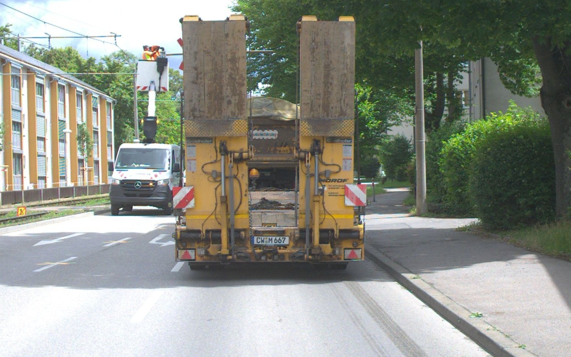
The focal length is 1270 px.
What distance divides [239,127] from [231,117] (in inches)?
6.2

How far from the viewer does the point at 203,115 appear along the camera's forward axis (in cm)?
1622

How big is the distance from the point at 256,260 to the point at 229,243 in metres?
0.50

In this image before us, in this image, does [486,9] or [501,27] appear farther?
[486,9]

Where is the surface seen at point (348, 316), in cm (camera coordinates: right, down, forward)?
(66, 144, 1330)

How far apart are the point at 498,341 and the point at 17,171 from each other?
56330 millimetres

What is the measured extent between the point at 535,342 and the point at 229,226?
21.6 feet

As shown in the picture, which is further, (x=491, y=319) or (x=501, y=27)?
(x=501, y=27)

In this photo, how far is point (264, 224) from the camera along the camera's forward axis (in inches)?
668

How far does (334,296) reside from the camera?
50.8ft

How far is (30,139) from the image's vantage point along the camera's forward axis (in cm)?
7884

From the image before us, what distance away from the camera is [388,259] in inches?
798

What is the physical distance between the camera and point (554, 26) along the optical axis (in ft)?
67.2

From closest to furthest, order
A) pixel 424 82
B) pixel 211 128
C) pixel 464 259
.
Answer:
1. pixel 211 128
2. pixel 464 259
3. pixel 424 82

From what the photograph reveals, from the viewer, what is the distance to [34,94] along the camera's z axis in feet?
261

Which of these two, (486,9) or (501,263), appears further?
(486,9)

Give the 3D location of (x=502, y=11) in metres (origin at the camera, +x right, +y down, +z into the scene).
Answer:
(3.64, -2.79, 21.36)

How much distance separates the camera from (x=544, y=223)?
23.5 meters

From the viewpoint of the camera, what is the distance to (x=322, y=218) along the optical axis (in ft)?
53.6

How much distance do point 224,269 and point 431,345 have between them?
7276mm

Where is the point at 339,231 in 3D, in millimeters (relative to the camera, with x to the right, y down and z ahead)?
(697, 686, 16450)

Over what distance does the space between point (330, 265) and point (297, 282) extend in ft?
3.13

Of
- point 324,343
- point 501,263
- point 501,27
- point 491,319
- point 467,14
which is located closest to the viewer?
point 324,343
